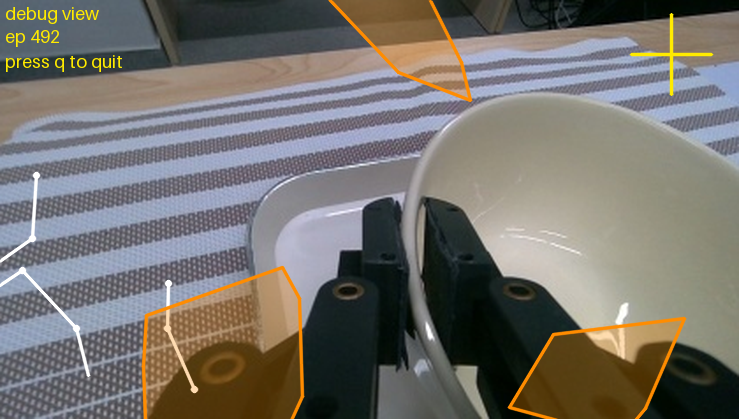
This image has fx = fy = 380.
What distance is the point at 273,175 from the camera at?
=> 18.7cm
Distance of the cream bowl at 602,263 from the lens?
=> 15.7cm
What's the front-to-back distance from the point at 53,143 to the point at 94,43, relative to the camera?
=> 88.4cm
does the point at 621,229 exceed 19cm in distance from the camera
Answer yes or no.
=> no
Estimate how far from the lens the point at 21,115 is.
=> 22.5cm
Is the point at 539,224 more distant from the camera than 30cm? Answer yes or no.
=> no
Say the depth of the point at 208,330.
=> 14.1cm
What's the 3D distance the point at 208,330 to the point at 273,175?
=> 7.8cm
